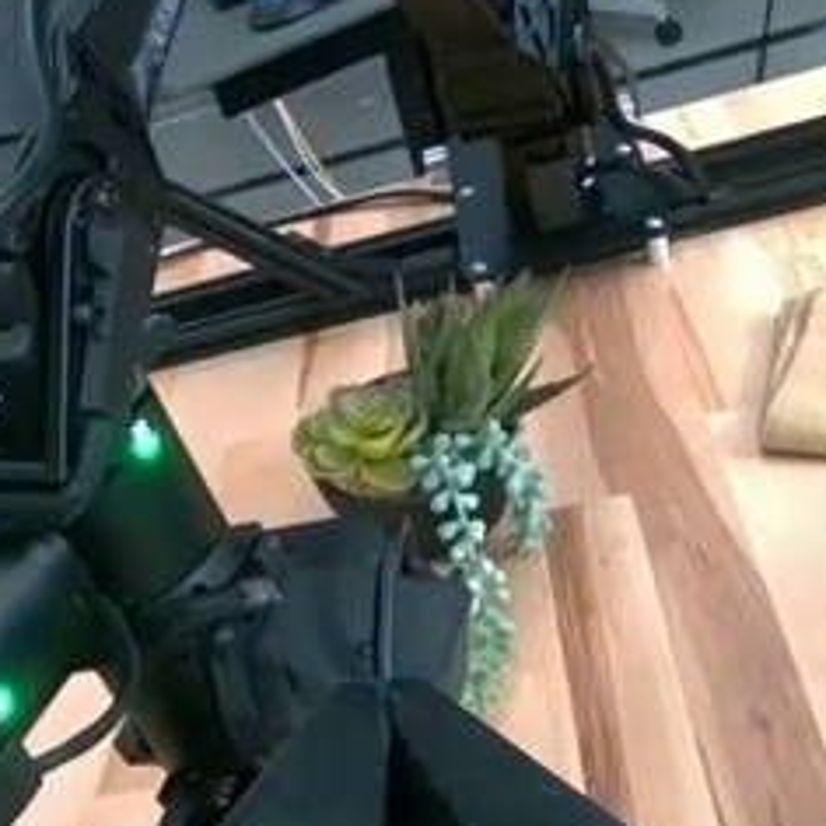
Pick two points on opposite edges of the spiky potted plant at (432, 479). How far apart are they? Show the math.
True size ≈ 11.7 cm
Edge pixels: (298, 451), (548, 504)
Size in pixels = √((548 − 298)² + (504 − 451)²) = 256 px
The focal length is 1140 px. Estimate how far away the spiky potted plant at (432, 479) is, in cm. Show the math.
Distance = focal length × true size ÷ size in pixels = 1140 × 11.7 ÷ 256 = 52.1 cm
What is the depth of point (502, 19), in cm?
57.9
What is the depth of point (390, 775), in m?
0.085
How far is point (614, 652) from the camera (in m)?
0.485
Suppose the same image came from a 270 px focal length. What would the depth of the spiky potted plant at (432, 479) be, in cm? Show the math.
Distance = focal length × true size ÷ size in pixels = 270 × 11.7 ÷ 256 = 12.3 cm
